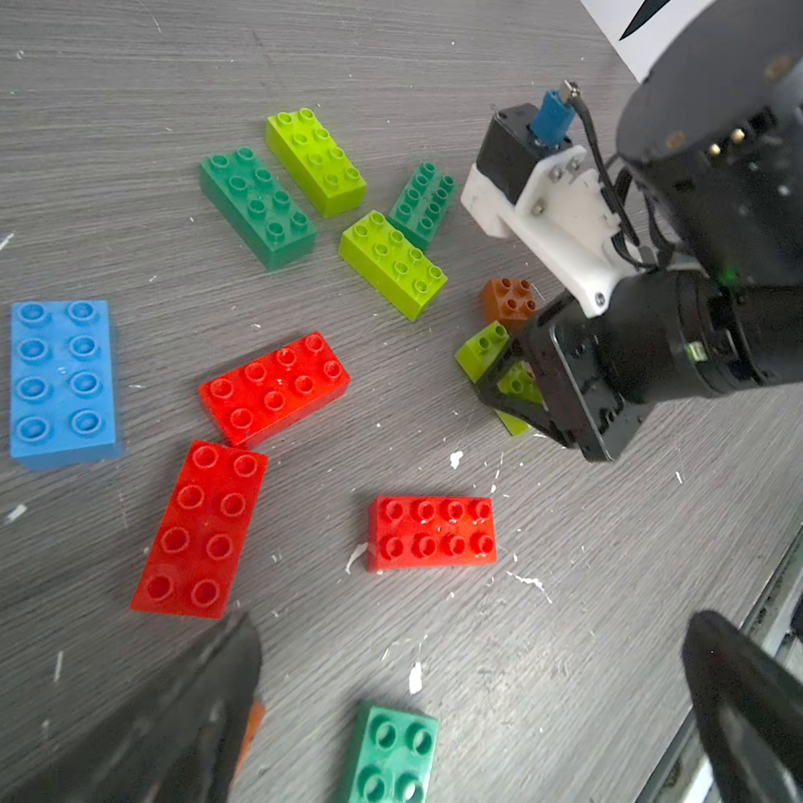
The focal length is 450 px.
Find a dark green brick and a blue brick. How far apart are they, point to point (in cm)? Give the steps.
Dark green brick: at (393, 754), depth ≈ 18.1 cm
Blue brick: at (62, 382), depth ≈ 18.1 cm
Offset in the image plane ≈ 19.4 cm
Depth offset = 18.1 - 18.1 = 0.0 cm
Distance = √(offset in the image plane² + depth offset²) = √(19.4² + 0.0²) = 19.4 cm
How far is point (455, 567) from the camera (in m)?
0.242
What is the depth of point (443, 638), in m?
0.226
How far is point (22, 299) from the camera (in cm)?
20.3
